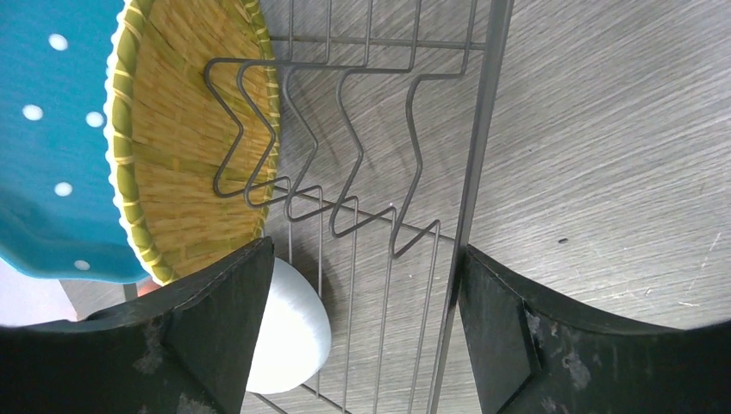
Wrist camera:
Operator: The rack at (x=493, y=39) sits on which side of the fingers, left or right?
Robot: right
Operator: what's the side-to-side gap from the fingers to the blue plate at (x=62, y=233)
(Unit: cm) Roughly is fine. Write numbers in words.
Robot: left by sixteen centimetres
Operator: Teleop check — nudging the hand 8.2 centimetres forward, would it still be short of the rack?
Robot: yep
